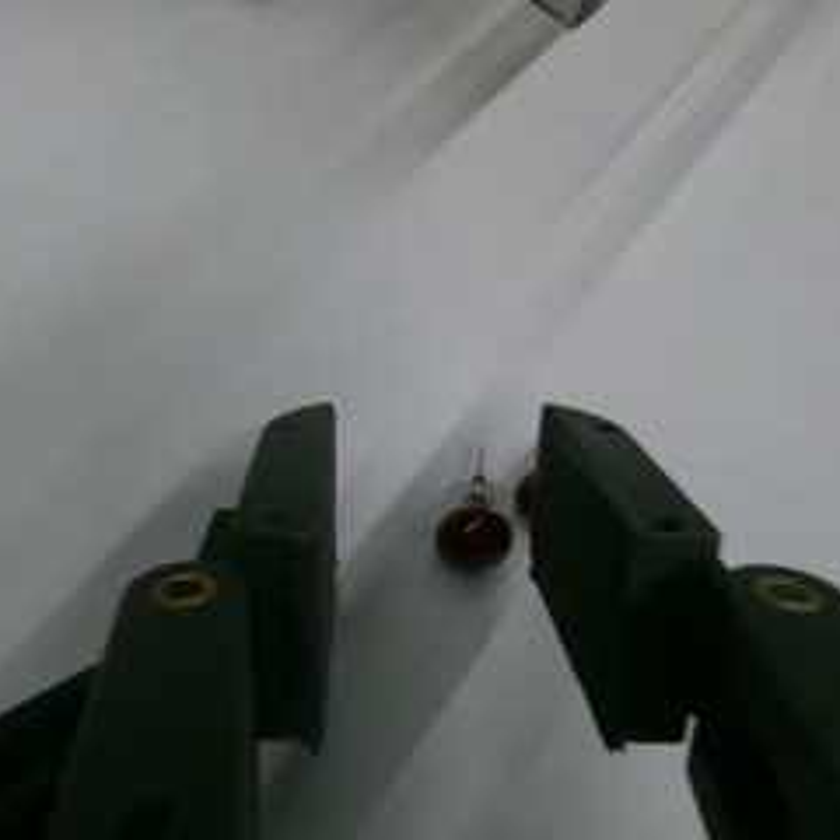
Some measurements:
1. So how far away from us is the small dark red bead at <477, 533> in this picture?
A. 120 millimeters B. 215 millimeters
A.
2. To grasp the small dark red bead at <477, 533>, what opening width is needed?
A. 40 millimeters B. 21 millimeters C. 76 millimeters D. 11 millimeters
D.
